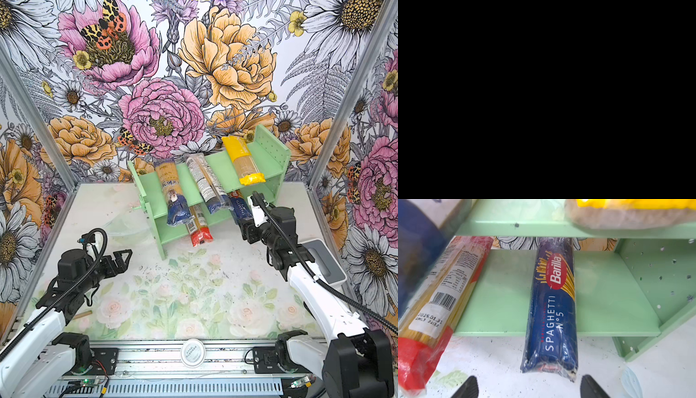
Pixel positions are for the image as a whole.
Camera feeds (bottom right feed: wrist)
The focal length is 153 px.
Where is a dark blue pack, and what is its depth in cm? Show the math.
Position in the image: (553, 305)
Edges: (530, 304), (575, 310)
Size in the image = √((575 − 530)² + (310 − 304)²) = 45 px
True size ≈ 6.0 cm
Distance from the camera = focal length × true size / size in the image = 153 × 6.0 / 45 = 20.4 cm
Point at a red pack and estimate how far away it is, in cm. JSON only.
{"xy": [428, 321], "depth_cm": 18.5}
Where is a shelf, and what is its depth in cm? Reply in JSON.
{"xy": [504, 293], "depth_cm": 26.7}
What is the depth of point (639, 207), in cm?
8.0
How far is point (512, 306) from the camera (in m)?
0.25
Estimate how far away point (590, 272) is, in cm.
30.7
